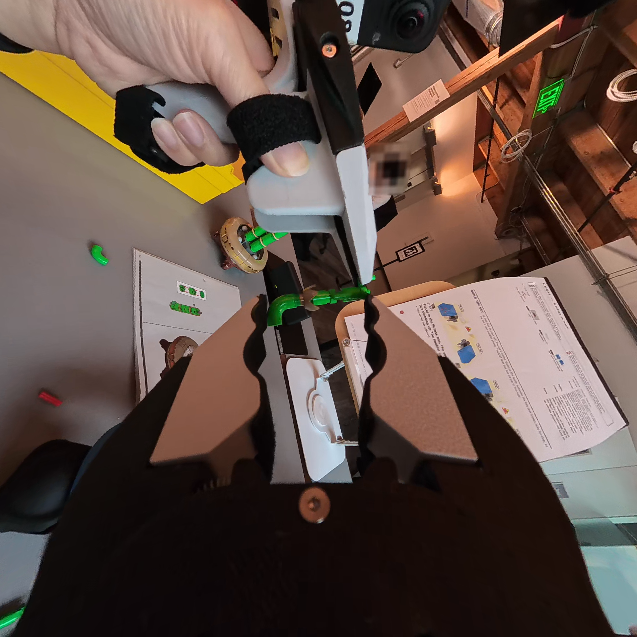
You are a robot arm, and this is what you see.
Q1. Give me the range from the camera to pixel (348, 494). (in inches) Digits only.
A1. 2.0

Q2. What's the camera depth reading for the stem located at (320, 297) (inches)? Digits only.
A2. 5.8

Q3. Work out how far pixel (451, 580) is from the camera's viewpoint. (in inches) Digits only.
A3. 1.6

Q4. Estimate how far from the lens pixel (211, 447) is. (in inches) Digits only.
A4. 2.5

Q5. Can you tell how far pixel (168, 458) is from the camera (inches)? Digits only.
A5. 2.4

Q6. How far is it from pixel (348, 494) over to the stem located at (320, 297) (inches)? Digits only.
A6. 4.1

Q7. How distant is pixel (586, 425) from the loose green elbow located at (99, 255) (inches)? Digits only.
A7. 26.7

